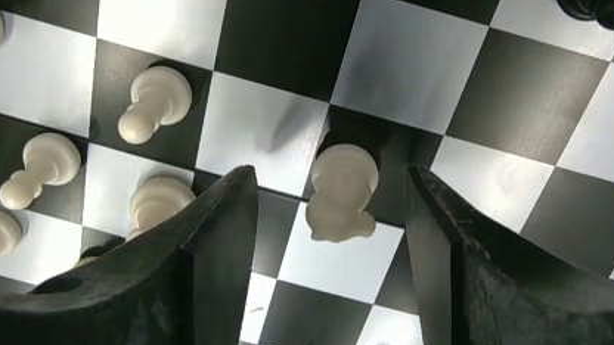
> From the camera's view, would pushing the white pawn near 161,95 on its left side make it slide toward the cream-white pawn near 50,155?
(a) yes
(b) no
b
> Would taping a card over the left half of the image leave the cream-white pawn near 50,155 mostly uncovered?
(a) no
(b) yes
a
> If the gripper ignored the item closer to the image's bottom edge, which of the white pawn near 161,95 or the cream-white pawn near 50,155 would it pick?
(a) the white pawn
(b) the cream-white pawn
a
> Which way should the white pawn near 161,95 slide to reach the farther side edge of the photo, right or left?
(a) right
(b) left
a
